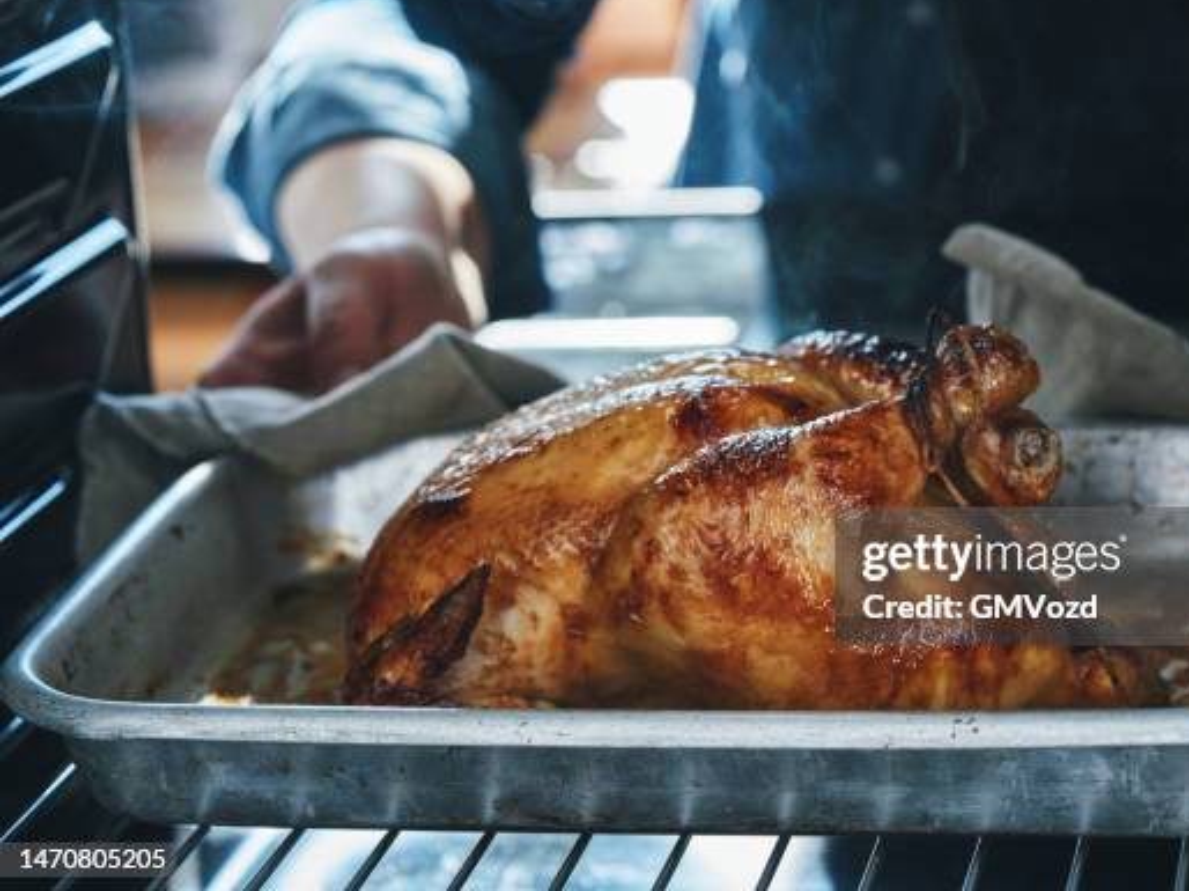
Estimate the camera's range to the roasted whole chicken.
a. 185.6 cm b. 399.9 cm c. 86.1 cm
c
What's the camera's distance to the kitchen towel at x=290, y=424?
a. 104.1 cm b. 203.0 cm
a
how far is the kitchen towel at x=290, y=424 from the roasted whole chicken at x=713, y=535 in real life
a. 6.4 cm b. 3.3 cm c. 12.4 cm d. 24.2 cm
d
